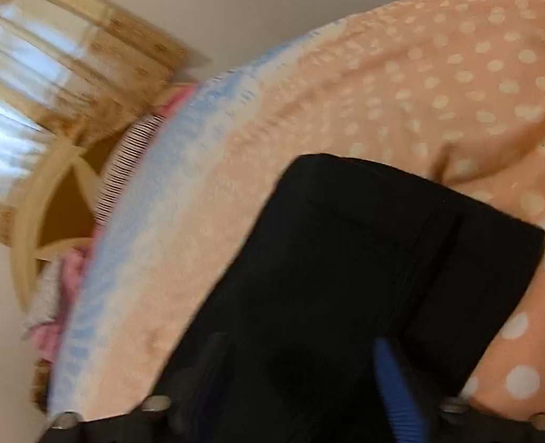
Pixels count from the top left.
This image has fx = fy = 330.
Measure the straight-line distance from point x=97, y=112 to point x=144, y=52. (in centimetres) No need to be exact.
Roughly 41 centimetres.
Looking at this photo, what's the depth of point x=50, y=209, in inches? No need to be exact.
Roughly 61 inches.
